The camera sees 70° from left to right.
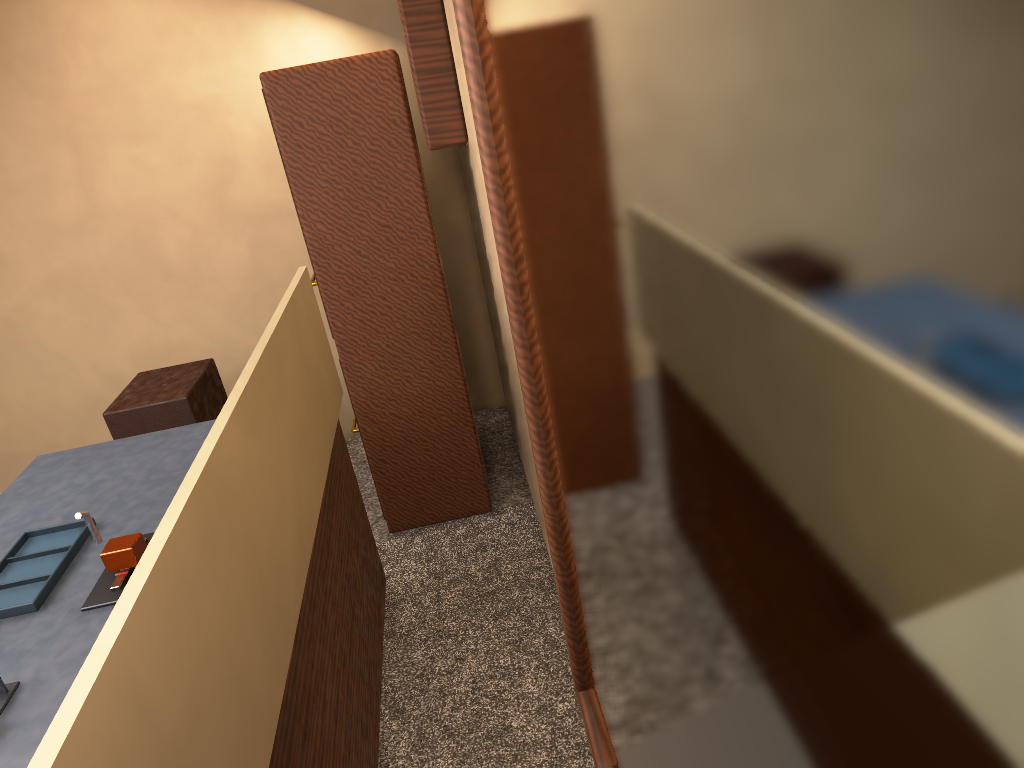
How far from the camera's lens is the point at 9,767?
1.312 m

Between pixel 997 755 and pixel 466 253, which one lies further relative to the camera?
pixel 466 253

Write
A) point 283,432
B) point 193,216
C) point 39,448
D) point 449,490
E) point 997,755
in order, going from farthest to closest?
point 39,448, point 193,216, point 449,490, point 283,432, point 997,755

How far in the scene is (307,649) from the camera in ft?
5.592

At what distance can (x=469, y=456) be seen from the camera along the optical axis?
126.65 inches

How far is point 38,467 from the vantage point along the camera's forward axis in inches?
97.33

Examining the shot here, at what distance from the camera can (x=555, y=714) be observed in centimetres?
229.1

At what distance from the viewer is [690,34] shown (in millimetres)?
212

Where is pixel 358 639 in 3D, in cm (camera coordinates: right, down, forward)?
(-46.8, 77.9, 224.3)

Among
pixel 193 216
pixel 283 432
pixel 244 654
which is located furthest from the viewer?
pixel 193 216

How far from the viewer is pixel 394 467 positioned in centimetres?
319.1

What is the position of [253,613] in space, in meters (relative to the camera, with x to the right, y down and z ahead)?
(-0.455, 0.404, 1.295)

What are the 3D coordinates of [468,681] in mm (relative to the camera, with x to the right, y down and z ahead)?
(-146, 998, 2470)

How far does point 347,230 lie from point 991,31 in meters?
2.803

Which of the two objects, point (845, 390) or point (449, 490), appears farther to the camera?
point (449, 490)

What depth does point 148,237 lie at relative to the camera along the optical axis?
12.171ft

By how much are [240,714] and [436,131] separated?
2.029m

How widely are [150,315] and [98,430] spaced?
2.496 ft

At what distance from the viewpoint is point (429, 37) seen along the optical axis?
8.139 feet

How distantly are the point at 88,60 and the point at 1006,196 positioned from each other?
410.4 centimetres

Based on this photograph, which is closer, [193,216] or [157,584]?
[157,584]

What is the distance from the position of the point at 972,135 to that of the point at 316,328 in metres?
2.377

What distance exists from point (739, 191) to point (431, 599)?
112.15 inches
